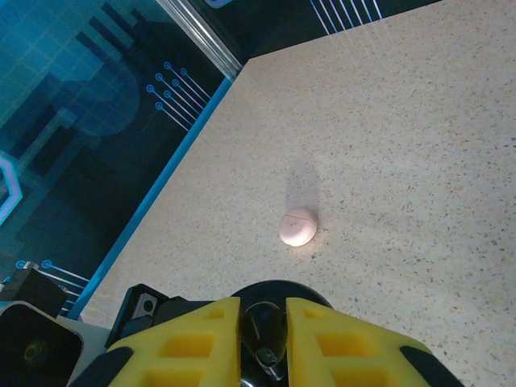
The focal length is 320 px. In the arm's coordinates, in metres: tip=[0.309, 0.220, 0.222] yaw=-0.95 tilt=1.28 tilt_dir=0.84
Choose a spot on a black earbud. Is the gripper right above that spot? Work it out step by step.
Black earbud: pixel (266, 331)
Where the gripper would land: (263, 314)
Error right in the image ≈ 0.006 m
Error up in the image ≈ -0.008 m
Image right, in the arm's axes = (cos(yaw), sin(yaw)) = (cos(-0.95), sin(-0.95)) = (0.582, -0.813)
Image up, in the arm's axes = (-sin(yaw), cos(yaw)) = (0.813, 0.582)
Move = error right · image right + error up · image up = 0.006 · (0.582, -0.813) + (-0.008) · (0.813, 0.582) = (-0.003, -0.010) m
Target = tip + move = (0.309, 0.220) + (-0.003, -0.010) = (0.306, 0.210) m
Length of the move = √((-0.003)² + (-0.010)²) = 0.010 m
Lined up (within 0.02 m)? 0.010 < 0.02, so yes
